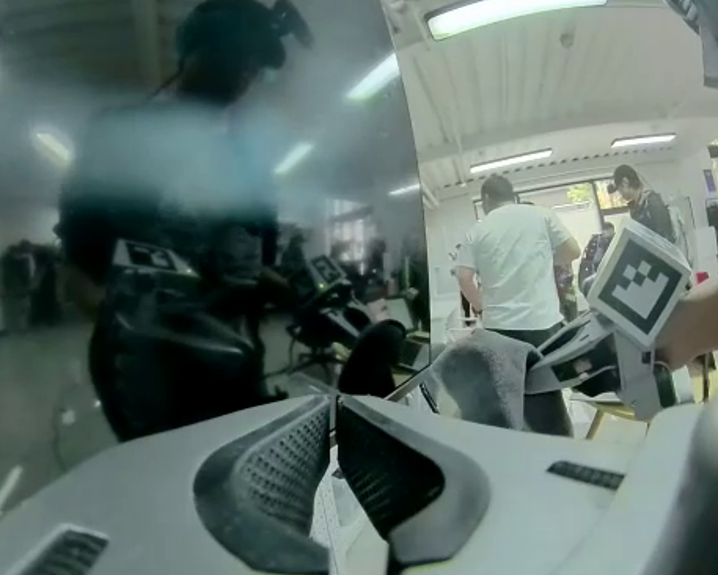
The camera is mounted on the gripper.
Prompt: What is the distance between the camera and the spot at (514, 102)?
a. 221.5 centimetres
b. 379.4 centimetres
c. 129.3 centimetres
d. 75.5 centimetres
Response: a. 221.5 centimetres

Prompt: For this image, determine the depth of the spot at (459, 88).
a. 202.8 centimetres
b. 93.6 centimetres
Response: a. 202.8 centimetres

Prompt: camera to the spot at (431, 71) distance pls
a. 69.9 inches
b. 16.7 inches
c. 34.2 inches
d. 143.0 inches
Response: a. 69.9 inches

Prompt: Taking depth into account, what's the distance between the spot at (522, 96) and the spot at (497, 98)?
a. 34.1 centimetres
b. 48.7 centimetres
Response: a. 34.1 centimetres

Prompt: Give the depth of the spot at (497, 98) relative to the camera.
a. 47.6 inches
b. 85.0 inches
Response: b. 85.0 inches

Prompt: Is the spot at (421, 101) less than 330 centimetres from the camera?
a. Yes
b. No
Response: a. Yes

